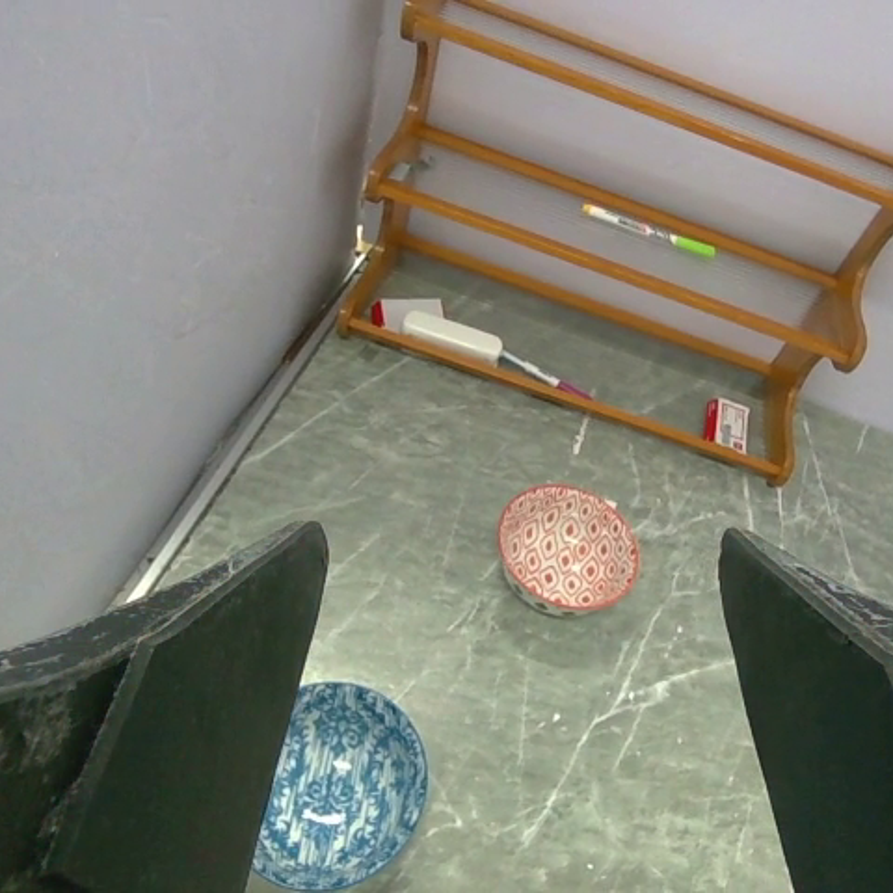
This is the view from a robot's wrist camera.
[request] What is the separation between the fingertips and the blue bowl at 339,782, in cm? Return JSON.
[reply] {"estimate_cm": 39.4}
